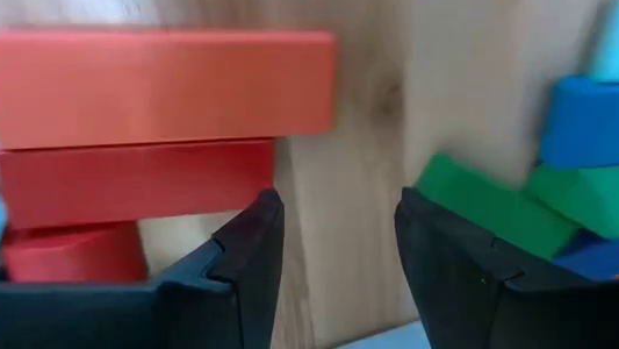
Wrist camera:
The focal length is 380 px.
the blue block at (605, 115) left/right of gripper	right
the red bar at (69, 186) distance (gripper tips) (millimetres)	75
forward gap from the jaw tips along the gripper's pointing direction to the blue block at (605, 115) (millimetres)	31
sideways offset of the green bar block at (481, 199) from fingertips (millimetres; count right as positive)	+58
